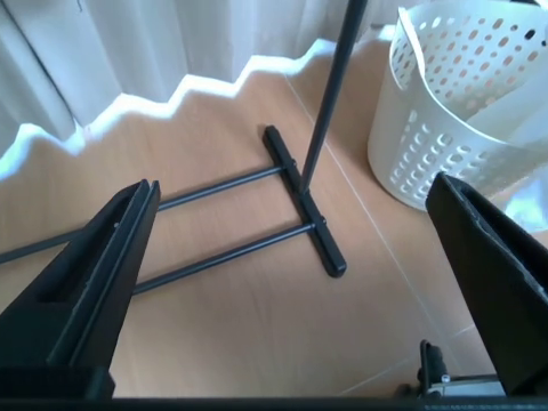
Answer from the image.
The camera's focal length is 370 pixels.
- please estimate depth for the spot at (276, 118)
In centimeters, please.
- 100.1 centimeters.
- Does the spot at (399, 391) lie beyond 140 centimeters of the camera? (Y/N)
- N
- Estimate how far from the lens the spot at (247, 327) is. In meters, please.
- About 0.746 meters from the camera.
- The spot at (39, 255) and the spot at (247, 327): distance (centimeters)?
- Just about 46.9 centimeters.
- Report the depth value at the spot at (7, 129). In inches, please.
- 33.4 inches, roughly.
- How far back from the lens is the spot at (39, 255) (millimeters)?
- The depth is 780 millimeters.
